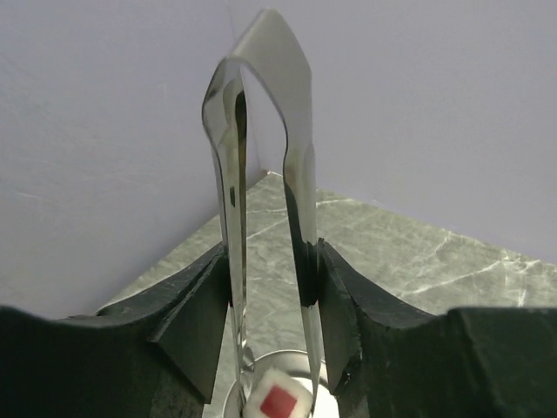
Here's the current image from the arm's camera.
Who's farther from the camera here, the spot at pixel column 366, row 49 or the spot at pixel column 177, row 219?
The spot at pixel column 177, row 219.
Which one is closer to the lens, the spot at pixel column 212, row 347 or the spot at pixel column 104, row 152, in this image?
The spot at pixel column 212, row 347.
the depth at the spot at pixel column 252, row 264? [inches]
About 19.3 inches.
which one closer to camera, the spot at pixel column 74, row 208 or the spot at pixel column 453, row 357?
The spot at pixel column 453, row 357.
Kindly provide the distance between the spot at pixel column 453, row 357 and the spot at pixel column 104, row 152. [inches]
About 19.3 inches.
